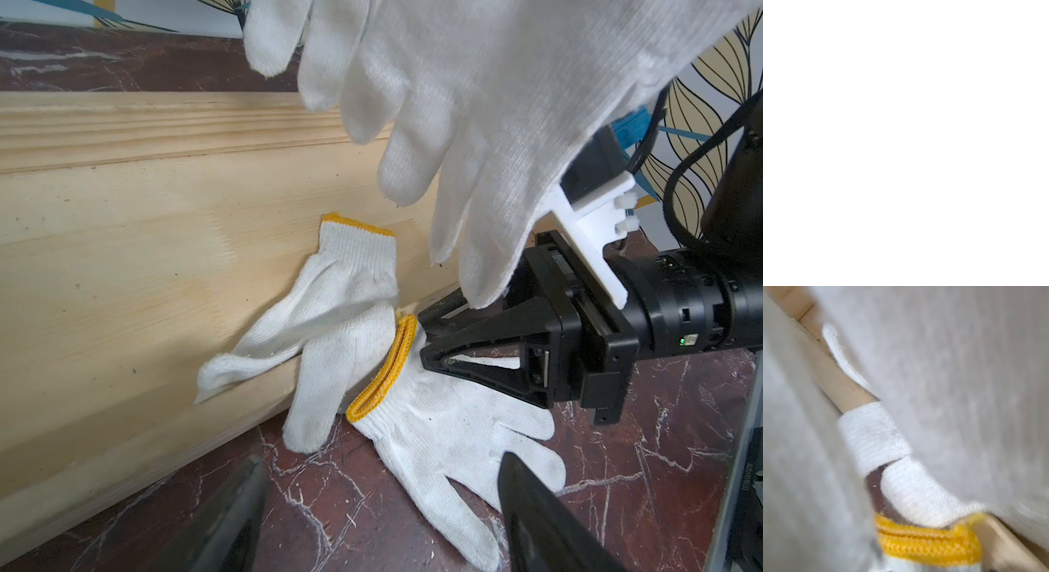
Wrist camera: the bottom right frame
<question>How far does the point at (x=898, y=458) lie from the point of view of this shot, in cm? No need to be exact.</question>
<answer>approx. 12 cm</answer>
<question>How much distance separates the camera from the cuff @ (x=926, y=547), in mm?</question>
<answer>approx. 104 mm</answer>
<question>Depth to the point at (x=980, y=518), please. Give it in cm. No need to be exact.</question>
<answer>approx. 10 cm</answer>
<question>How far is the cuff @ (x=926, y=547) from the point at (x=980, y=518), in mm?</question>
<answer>approx. 21 mm</answer>
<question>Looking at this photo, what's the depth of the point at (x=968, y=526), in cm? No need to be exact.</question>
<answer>approx. 10 cm</answer>
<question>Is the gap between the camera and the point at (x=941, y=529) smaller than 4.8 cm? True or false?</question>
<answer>false</answer>
